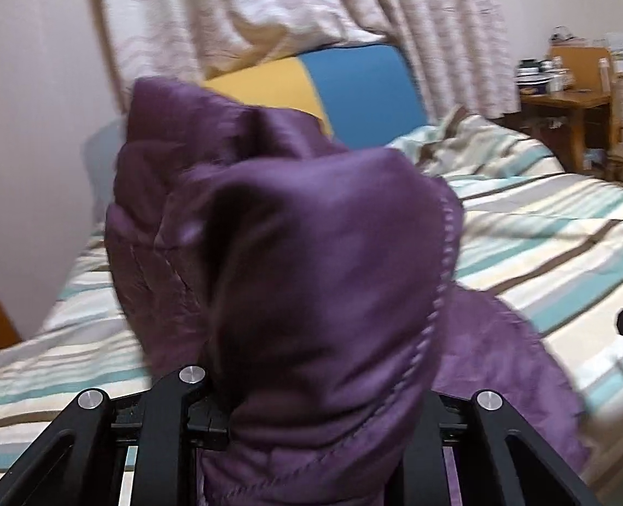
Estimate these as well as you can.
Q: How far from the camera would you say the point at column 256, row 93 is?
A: about 93.5 centimeters
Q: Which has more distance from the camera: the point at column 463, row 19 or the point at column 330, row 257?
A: the point at column 463, row 19
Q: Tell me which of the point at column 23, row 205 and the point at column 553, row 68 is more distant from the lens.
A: the point at column 553, row 68
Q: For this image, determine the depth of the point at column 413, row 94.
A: about 107.3 centimeters
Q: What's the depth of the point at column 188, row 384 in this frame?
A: about 7.5 centimeters
